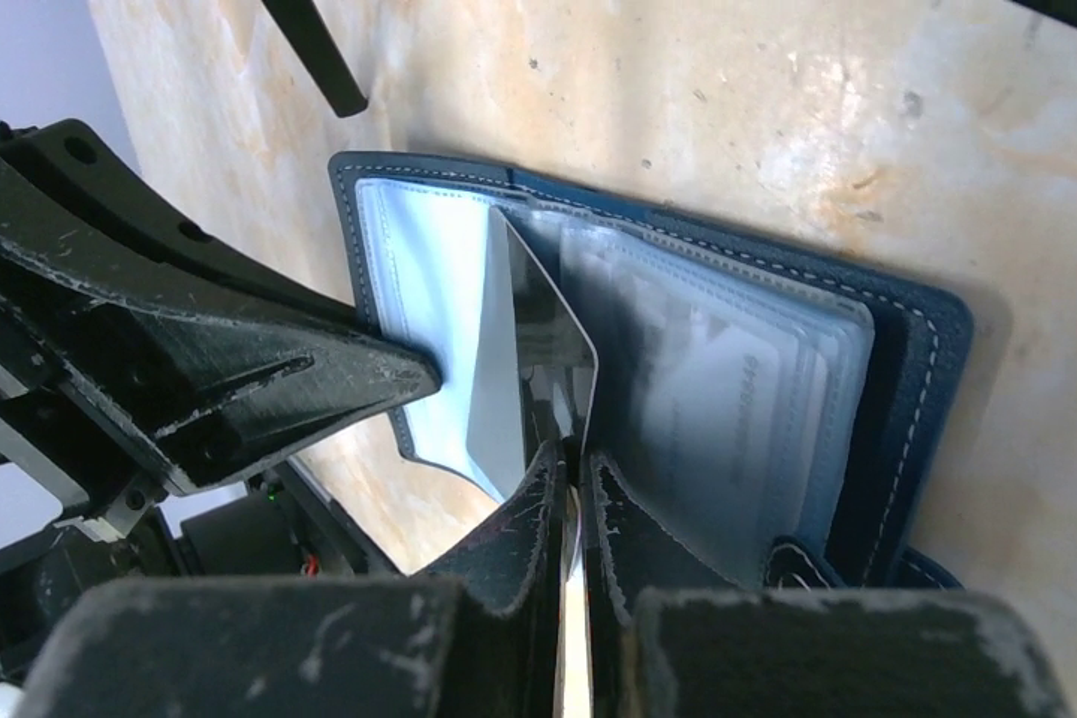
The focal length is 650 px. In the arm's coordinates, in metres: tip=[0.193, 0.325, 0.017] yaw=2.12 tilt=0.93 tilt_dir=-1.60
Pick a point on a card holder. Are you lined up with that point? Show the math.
Card holder: at (920, 317)
Spot straight below the gripper: (606, 440)
Offset right in the image ≈ 0.066 m
Offset up in the image ≈ 0.050 m
Image right, in the arm's axes = (cos(yaw), sin(yaw)) = (cos(2.12), sin(2.12)) = (-0.522, 0.853)
Image up, in the arm's axes = (-sin(yaw), cos(yaw)) = (-0.853, -0.522)
Move = offset right × image right + offset up × image up = 0.066 × (-0.522, 0.853) + 0.050 × (-0.853, -0.522) = (-0.077, 0.030) m
Goal = tip + move = (0.193, 0.325) + (-0.077, 0.030) = (0.116, 0.355) m
Distance to move = √((-0.077)² + 0.030²) = 0.083 m
Lined up (within 0.02 m)? 0.083 ≥ 0.02, so no
